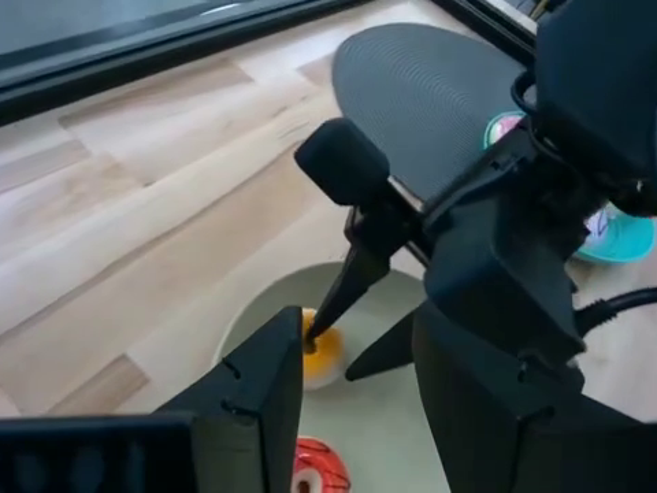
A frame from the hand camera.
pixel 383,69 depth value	20.2 in.
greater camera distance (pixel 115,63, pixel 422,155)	Pixel 422,155.
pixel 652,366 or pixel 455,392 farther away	Pixel 652,366.
